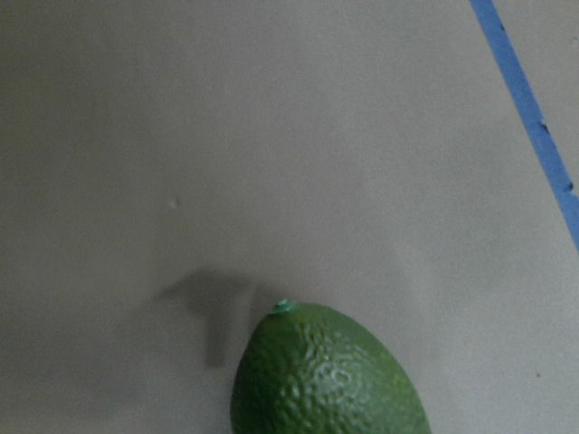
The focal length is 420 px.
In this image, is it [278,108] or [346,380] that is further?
[278,108]

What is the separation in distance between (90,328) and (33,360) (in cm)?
2.7

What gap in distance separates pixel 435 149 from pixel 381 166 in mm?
25

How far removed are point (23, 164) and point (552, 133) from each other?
229 mm

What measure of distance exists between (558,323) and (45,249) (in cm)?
22.2

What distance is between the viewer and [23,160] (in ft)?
0.583

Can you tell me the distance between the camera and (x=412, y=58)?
185mm

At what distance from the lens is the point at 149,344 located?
6.93 inches

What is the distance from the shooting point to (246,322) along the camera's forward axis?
7.00 inches

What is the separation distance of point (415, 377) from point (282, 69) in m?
0.144

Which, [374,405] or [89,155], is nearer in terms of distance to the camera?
[374,405]

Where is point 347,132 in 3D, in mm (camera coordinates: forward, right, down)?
(183, 25, -38)

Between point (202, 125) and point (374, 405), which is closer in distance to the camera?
point (374, 405)

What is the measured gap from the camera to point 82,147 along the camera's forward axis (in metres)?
0.179

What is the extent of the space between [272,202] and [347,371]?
0.261 feet

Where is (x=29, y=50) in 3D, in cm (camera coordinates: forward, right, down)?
(18.0, -11.2, -7.3)

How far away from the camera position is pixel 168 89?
181 millimetres

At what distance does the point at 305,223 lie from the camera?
7.10 inches

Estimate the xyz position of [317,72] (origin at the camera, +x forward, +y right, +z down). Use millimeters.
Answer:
(183, 12, -64)

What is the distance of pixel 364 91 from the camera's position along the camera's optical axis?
184mm

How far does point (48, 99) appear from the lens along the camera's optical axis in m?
0.179
